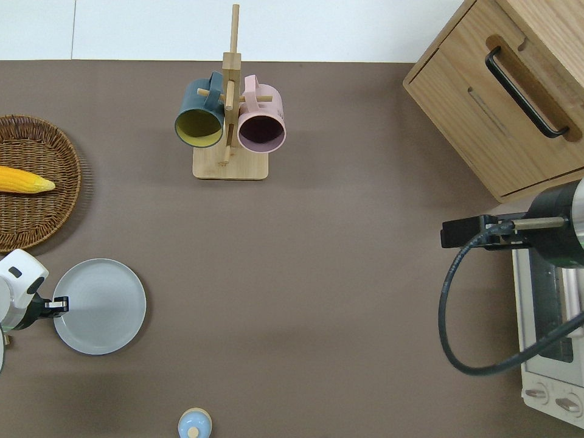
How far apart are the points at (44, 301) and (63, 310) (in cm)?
4.0
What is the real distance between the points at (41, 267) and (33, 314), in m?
0.10
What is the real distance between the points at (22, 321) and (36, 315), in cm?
2.9
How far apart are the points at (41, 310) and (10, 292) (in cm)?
10.5
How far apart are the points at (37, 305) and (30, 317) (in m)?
0.02
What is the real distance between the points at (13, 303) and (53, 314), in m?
0.18
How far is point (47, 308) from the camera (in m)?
0.72
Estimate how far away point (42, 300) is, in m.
0.72
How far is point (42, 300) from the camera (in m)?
0.72
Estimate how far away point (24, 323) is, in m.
0.68
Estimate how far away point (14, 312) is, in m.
0.62
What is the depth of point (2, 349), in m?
0.56
